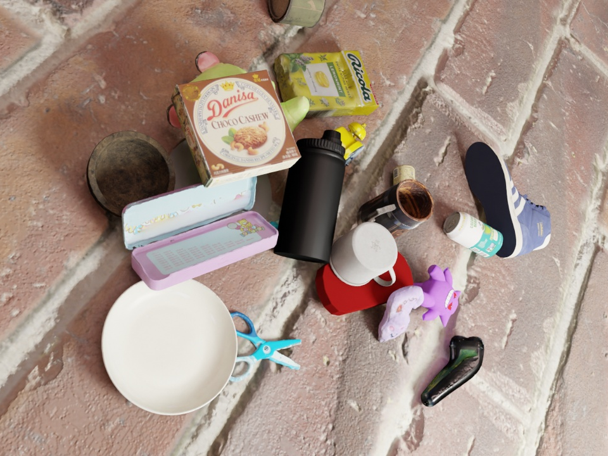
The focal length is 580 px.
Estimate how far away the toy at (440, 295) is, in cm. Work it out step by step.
Edges: (445, 268), (444, 326)
Real span across the line of sight ≈ 9.7 cm
Span in pixels = sqrt((445 - 444)^2 + (326 - 268)^2) = 58 px
Depth = focal length * real span / span in pixels = 580 * 9.7 / 58 = 97.0 cm
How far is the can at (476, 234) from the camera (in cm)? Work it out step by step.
Edges: (445, 219), (500, 249)
Real span across the line of sight ≈ 11.4 cm
Span in pixels = sqrt((500 - 445)^2 + (249 - 219)^2) = 63 px
Depth = focal length * real span / span in pixels = 580 * 11.4 / 63 = 105.0 cm
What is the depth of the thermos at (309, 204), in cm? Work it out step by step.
Edges: (327, 129), (305, 261)
Real span across the line of sight ≈ 20.4 cm
Span in pixels = sqrt((327 - 305)^2 + (261 - 129)^2) = 134 px
Depth = focal length * real span / span in pixels = 580 * 20.4 / 134 = 88.3 cm
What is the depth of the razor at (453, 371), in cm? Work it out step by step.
Edges: (470, 336), (433, 406)
Real span across the line of sight ≈ 12.9 cm
Span in pixels = sqrt((470 - 433)^2 + (406 - 336)^2) = 79 px
Depth = focal length * real span / span in pixels = 580 * 12.9 / 79 = 94.7 cm
